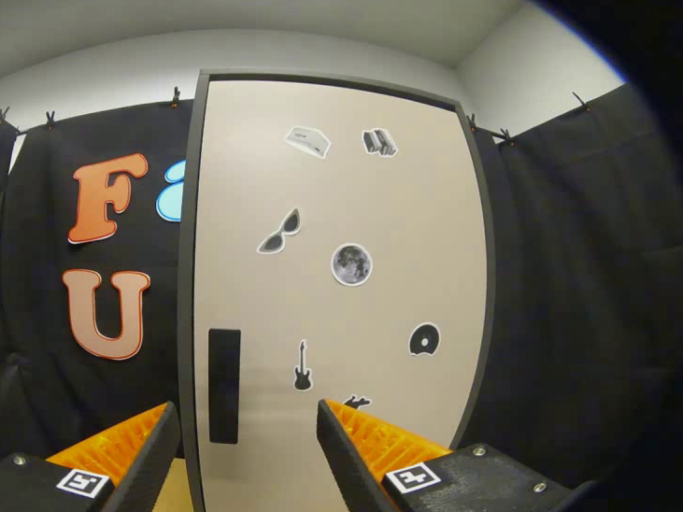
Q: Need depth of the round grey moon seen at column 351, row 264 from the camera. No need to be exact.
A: Somewhere near 0.32m.
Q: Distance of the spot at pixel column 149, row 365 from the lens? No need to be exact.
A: I'd estimate 0.63m.
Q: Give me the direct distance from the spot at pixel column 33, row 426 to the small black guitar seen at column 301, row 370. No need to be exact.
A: approx 0.98m
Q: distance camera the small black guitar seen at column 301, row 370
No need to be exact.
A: The camera is 0.30m from the small black guitar seen at column 301, row 370.
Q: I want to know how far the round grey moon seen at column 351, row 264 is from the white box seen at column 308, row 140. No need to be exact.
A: About 0.17m apart.
